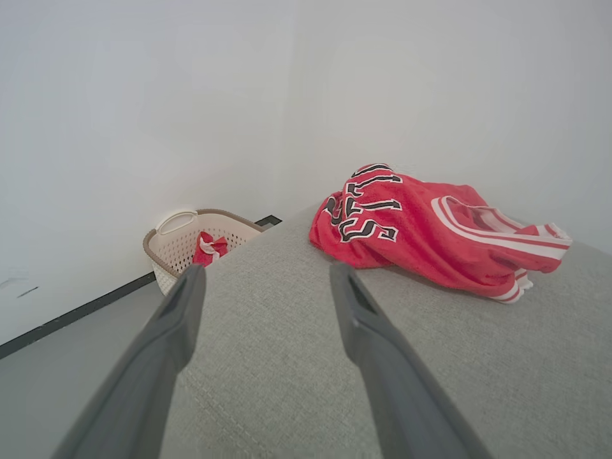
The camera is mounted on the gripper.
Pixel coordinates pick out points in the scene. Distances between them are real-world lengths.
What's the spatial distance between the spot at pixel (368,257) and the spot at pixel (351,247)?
0.8 inches
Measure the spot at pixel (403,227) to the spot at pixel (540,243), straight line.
4.5 inches
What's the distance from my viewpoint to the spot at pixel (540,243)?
11.3 inches
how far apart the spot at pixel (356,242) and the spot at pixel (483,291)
4.5 inches
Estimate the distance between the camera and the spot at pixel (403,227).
12.2 inches
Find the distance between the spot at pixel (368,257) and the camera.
12.4 inches
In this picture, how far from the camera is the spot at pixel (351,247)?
12.6 inches
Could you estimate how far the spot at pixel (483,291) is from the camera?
11.3 inches
